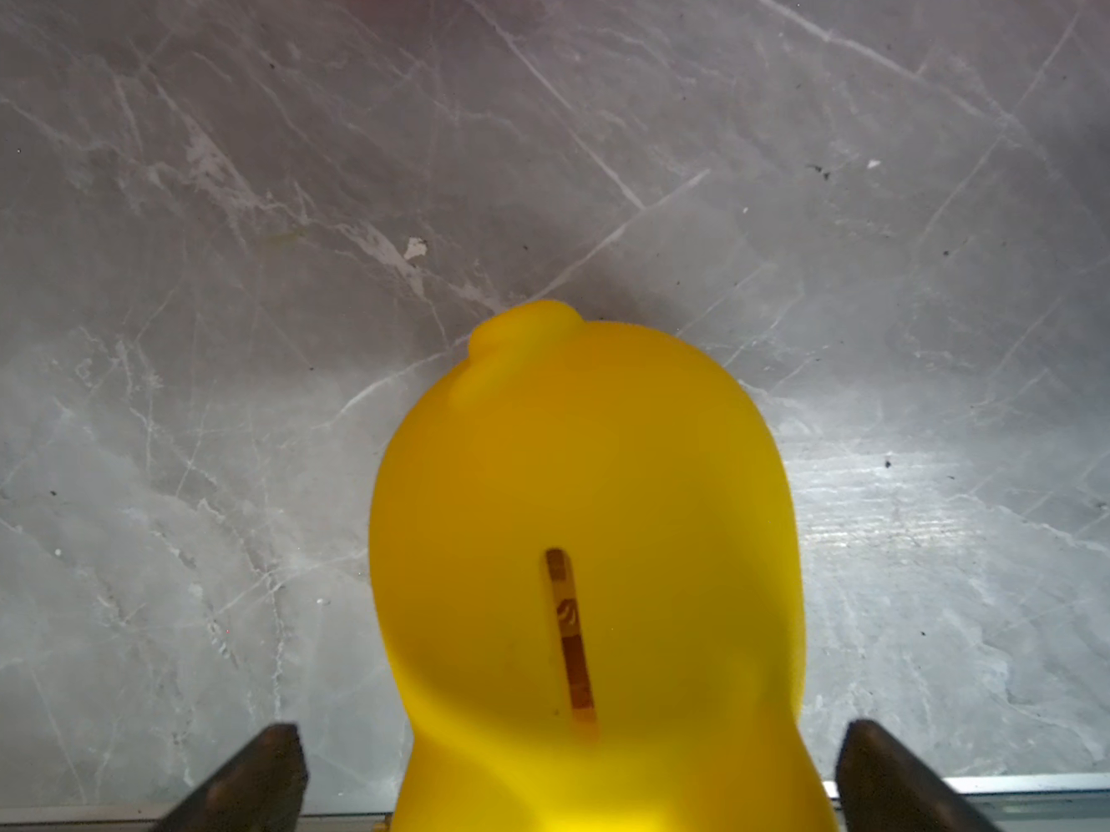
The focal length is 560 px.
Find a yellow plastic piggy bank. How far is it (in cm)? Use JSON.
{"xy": [584, 552], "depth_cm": 9.4}
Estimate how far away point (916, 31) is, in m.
0.150
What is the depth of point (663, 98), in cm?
16.0
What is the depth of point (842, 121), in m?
0.157
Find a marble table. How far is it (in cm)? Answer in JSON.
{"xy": [52, 377], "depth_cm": 19.8}
